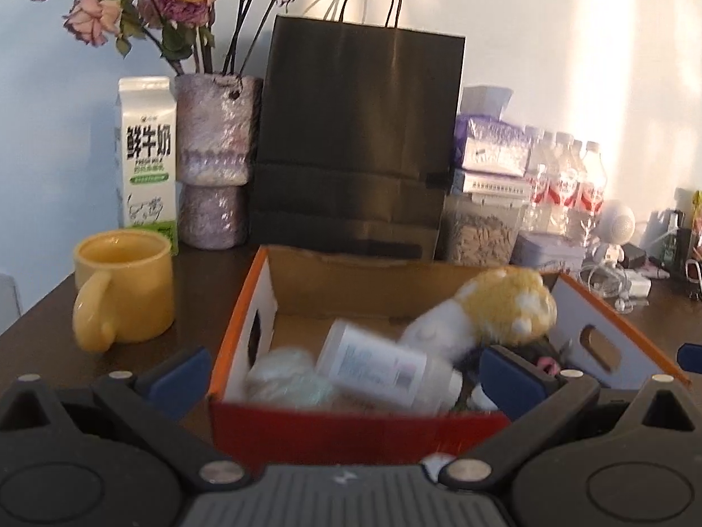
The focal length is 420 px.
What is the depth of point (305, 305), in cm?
42.2
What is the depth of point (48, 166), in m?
0.629
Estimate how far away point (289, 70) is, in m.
0.507
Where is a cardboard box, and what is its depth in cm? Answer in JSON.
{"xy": [294, 292], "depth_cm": 41.6}
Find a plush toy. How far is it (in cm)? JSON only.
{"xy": [507, 305], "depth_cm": 28.9}
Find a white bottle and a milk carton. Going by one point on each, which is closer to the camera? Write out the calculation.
White bottle: at (369, 366), depth: about 25.2 cm
Milk carton: at (147, 134), depth: about 46.3 cm
Comparison: 25.2 < 46.3
Closer to the camera: white bottle
